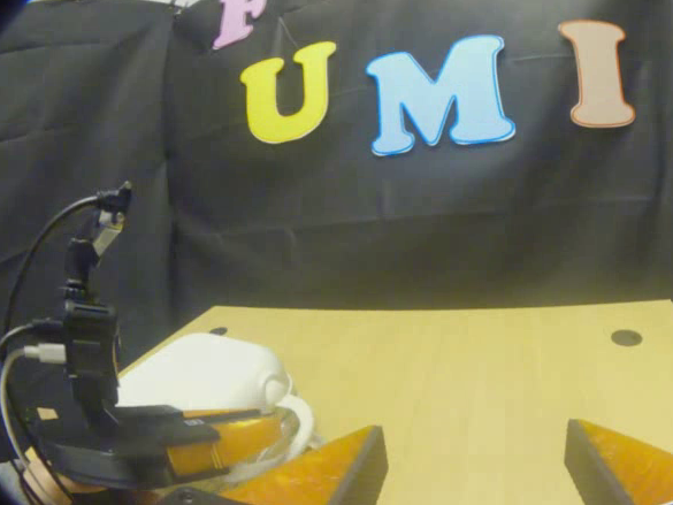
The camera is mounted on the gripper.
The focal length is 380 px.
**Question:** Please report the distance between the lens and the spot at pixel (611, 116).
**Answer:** roughly 54 cm

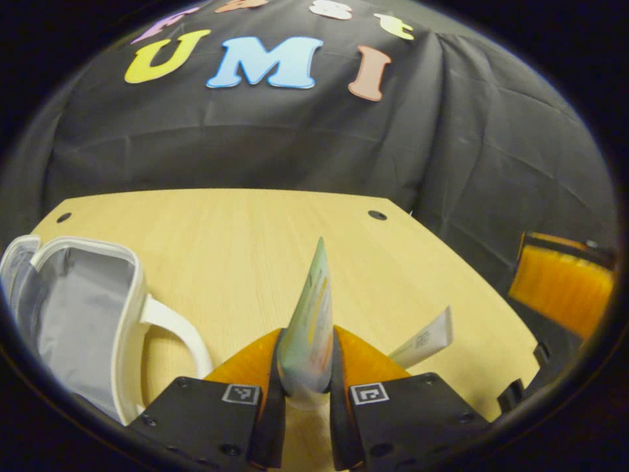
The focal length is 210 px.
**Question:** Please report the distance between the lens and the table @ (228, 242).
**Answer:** roughly 34 cm

